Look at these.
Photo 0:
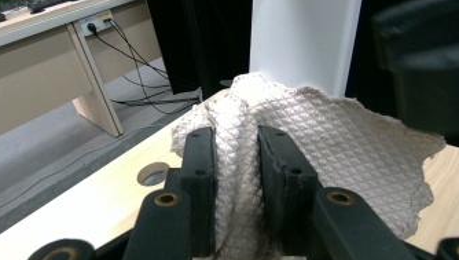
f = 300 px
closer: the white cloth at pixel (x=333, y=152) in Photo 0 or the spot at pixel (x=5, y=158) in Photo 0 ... the white cloth at pixel (x=333, y=152) in Photo 0
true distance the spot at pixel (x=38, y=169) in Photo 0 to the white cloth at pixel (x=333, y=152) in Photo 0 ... 186.2 cm
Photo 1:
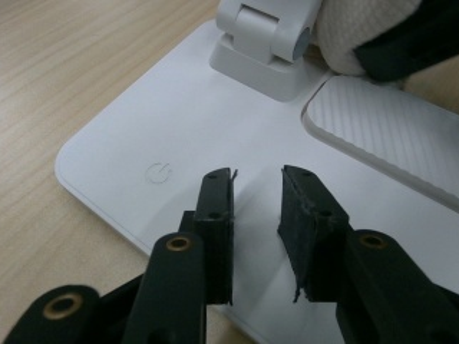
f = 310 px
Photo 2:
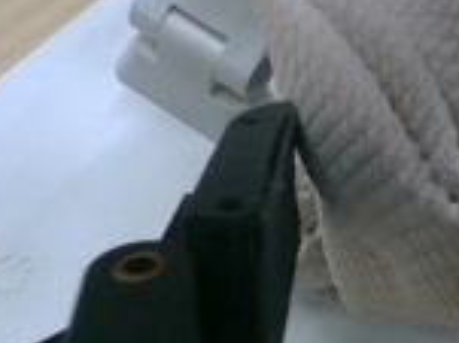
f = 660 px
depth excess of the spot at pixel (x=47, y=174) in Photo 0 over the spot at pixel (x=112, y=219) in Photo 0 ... 118.5 cm
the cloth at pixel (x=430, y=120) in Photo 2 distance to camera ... 8.5 cm
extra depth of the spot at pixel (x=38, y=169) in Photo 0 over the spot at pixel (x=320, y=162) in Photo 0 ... 148.8 cm
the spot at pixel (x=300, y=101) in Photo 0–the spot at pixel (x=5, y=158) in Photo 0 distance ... 217.8 cm
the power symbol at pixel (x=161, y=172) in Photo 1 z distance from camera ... 12.4 cm
